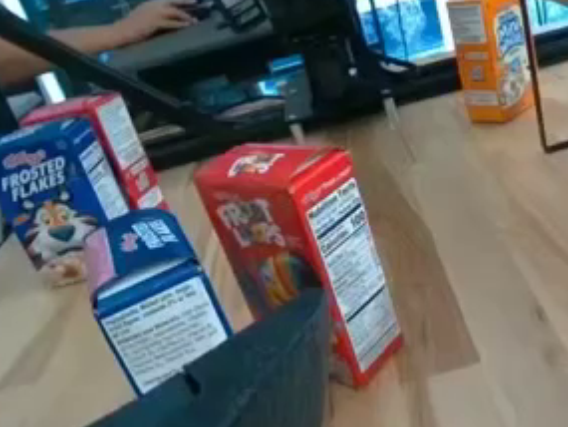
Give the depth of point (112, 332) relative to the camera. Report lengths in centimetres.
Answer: 24.8
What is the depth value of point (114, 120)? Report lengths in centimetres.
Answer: 58.7
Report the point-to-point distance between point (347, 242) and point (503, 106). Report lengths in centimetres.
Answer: 34.3
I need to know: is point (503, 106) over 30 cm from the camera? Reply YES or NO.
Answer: YES
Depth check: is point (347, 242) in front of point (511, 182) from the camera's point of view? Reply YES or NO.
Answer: YES
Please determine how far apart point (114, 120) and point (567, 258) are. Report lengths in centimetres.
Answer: 39.3
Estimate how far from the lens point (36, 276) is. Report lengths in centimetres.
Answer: 61.0
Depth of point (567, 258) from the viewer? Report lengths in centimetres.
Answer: 37.6
